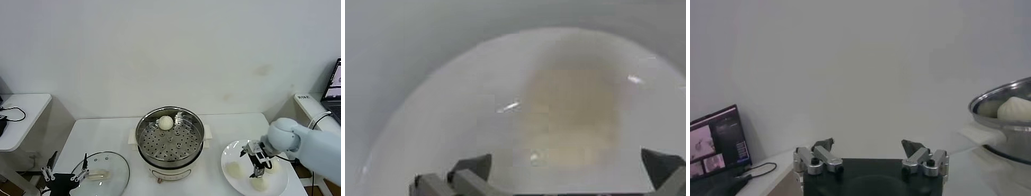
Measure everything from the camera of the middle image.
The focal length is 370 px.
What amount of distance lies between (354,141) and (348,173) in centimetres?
2.6

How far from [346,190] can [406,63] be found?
109mm

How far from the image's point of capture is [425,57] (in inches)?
12.12

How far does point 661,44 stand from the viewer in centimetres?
32.4

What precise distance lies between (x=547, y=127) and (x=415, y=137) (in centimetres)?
10.4

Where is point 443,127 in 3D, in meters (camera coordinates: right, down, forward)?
(-0.055, 0.023, 0.301)

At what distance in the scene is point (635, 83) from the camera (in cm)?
30.6

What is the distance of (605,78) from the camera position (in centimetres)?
30.5

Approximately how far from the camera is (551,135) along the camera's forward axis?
1.031ft

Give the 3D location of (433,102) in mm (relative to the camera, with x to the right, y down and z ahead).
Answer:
(-62, 3, 293)

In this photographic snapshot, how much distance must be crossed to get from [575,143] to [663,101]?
0.084m

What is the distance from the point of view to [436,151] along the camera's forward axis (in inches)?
12.01

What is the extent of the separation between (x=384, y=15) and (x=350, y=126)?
91 millimetres

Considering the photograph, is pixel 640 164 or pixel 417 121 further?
pixel 640 164

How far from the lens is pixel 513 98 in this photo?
306 mm

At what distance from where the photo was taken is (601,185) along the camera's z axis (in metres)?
0.323

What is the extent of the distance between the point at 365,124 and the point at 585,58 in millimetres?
182

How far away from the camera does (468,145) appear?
0.309m

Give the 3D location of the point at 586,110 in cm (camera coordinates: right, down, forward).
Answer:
(6.0, 1.1, 31.2)
